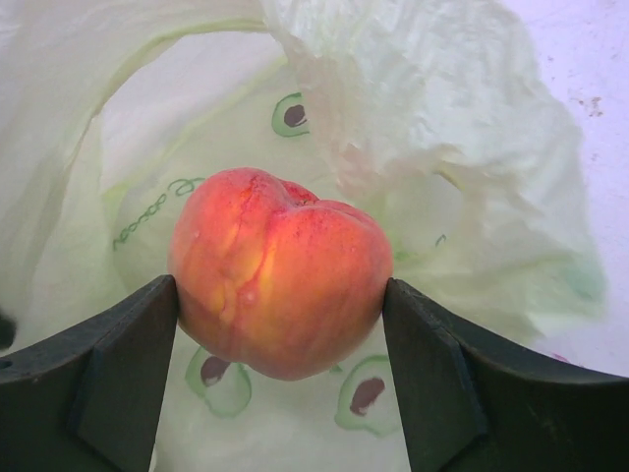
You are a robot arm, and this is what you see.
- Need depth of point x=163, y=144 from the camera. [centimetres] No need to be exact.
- About 34 cm.
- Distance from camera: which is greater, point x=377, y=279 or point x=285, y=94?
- Probably point x=285, y=94.
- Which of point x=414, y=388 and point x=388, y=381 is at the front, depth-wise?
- Pretty sure it's point x=414, y=388.
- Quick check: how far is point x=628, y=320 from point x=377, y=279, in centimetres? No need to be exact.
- About 18 cm, straight-line.
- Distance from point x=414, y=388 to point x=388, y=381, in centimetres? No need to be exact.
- That's roughly 14 cm.
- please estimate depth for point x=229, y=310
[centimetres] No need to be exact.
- Looks like 12 cm.
